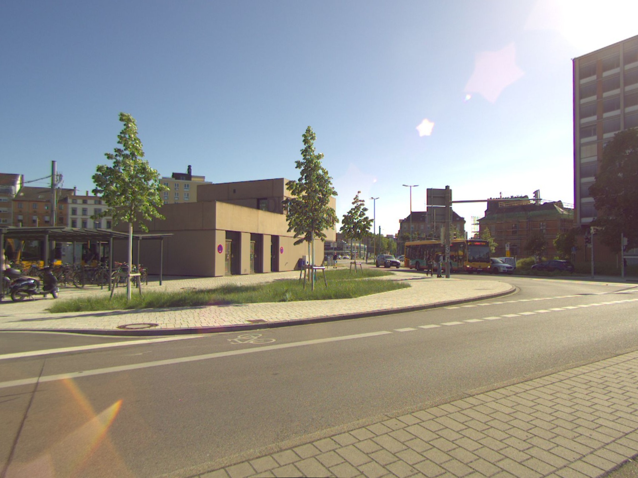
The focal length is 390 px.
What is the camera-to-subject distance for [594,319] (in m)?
8.63

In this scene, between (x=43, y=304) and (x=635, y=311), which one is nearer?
(x=635, y=311)

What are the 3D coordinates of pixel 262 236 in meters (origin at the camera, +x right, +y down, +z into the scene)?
(-4.33, -0.19, 29.55)

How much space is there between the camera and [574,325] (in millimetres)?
7837

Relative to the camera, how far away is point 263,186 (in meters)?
33.2

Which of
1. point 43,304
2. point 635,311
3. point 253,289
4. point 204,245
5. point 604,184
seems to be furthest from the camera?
point 604,184

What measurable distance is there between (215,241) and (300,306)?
15.1m

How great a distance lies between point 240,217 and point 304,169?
44.2 feet

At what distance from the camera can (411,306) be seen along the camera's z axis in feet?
35.5

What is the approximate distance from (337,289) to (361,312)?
12.9 feet

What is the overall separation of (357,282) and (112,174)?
10477mm

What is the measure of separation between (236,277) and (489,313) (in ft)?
51.8

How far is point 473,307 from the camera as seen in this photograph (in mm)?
10682

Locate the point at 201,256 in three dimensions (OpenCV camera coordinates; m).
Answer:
(-7.37, 1.06, 24.29)

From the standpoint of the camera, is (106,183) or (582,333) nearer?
(582,333)

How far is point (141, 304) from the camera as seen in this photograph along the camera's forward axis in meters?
11.3

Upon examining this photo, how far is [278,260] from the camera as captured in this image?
3193 cm

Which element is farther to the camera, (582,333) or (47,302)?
(47,302)

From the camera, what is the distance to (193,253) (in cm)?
2455

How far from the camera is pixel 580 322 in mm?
8233

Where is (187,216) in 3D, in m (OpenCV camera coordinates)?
(-8.46, -1.41, 24.81)

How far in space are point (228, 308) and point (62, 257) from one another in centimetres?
1939

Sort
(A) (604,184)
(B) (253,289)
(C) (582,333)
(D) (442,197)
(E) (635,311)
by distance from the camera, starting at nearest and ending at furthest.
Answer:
(C) (582,333)
(E) (635,311)
(B) (253,289)
(D) (442,197)
(A) (604,184)
